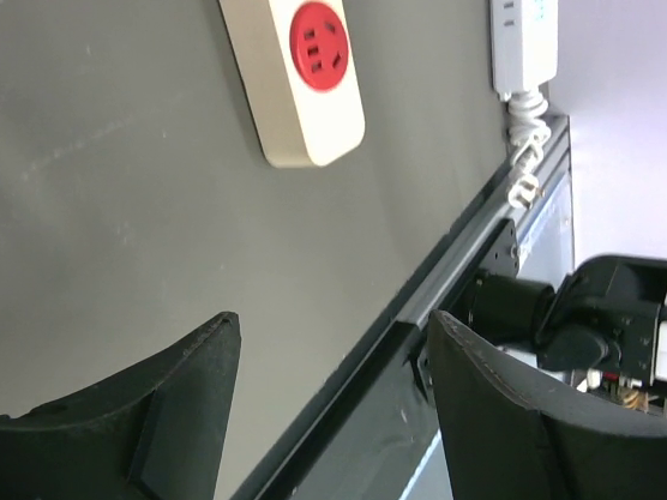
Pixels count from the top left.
Operator: Of point (x=1, y=96) and point (x=326, y=459), which lies nearer to the camera?
Robot: point (x=1, y=96)
Operator: Tell me how far into the scene point (x=11, y=284) sits, measured from the camera. Use millimetres. Roughly is fine. Leave out the unit.
Robot: 151
Operator: Can you tell how far point (x=281, y=240) is from the camera? Use millimetres. Roughly is fine. Leave out the unit.
Robot: 242
Operator: Depth ordering question: point (x=295, y=312) in front of point (x=390, y=425) relative to the camera?
Robot: Yes.
Operator: Is point (x=523, y=122) out past 570 mm from the camera?
Robot: No.
Operator: Length of the straight line joining point (x=11, y=284) and point (x=523, y=122)? Use millimetres. Roughly is fine. Leave out the unit.
Robot: 423
